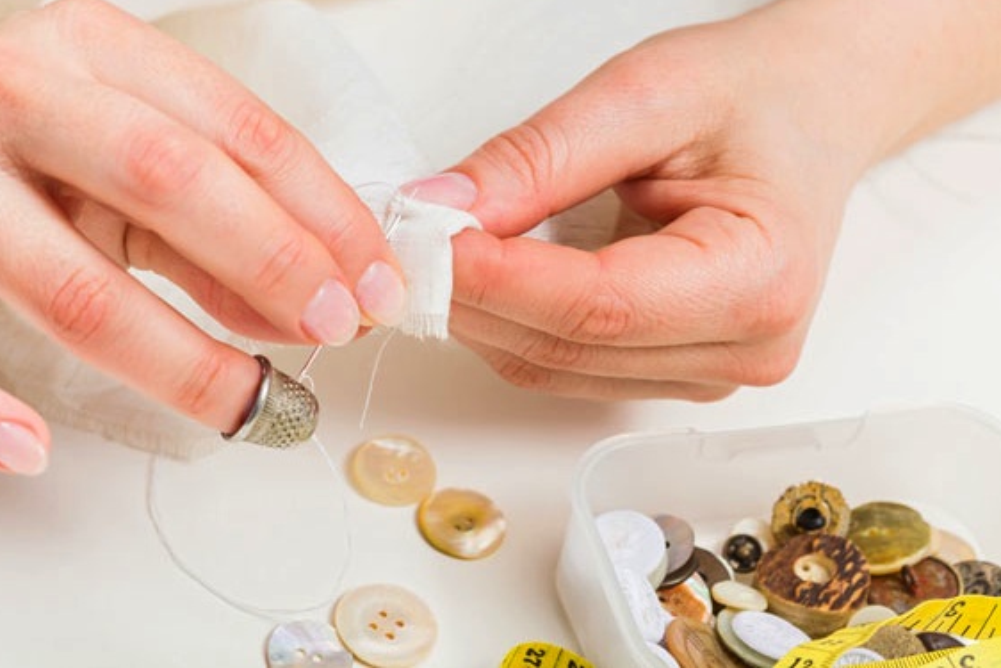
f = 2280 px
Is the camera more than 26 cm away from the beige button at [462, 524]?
Yep.
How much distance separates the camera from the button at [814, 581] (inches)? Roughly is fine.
Around 20 in.
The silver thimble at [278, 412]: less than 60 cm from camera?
Yep.
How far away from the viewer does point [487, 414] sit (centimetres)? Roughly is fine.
Maybe 54 cm.
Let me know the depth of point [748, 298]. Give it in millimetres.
I'd estimate 497 mm.
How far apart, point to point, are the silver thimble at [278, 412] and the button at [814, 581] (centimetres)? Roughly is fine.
About 13 cm.
